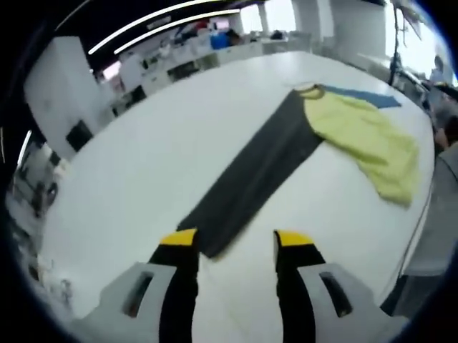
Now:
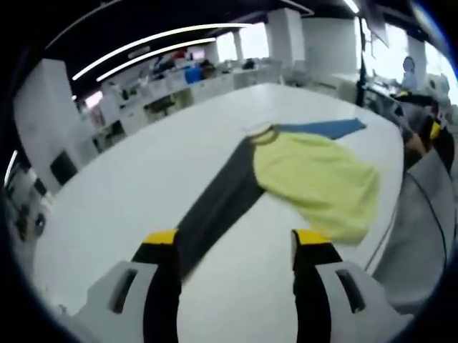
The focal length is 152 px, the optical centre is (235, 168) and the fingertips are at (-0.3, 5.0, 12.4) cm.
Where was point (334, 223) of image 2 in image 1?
[389, 181]
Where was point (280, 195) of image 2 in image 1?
[339, 146]
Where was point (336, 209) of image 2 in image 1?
[391, 168]
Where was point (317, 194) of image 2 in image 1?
[374, 149]
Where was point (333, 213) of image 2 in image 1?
[389, 171]
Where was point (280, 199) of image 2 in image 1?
[338, 149]
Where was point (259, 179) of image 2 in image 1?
[315, 128]
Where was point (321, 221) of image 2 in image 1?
[379, 177]
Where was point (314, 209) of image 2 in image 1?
[372, 164]
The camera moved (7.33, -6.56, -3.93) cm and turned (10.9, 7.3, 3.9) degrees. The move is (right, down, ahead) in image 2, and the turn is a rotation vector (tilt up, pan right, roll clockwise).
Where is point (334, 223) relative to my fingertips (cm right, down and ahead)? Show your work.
Match in image 1: (389, 181)
Lens distortion: too large to triangulate
Depth by eye ≈ 23.2 cm
Right of the camera ≈ 19.0 cm
Down from the camera ≈ 10.6 cm
Offset = (right, down, depth) - fingertips = (19.0, 10.6, 23.2) - (-0.3, 5.0, 12.4) = (19.3, 5.6, 10.8) cm
Would closing now pinch that exact spot? no
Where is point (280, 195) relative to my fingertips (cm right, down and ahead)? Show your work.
Match in image 1: (339, 146)
Lens distortion: too large to triangulate
Depth by eye ≈ 31.6 cm
Right of the camera ≈ 9.9 cm
Down from the camera ≈ 5.9 cm
Offset = (right, down, depth) - fingertips = (9.9, 5.9, 31.6) - (-0.3, 5.0, 12.4) = (10.2, 0.9, 19.2) cm
Would closing now pinch that exact spot? no
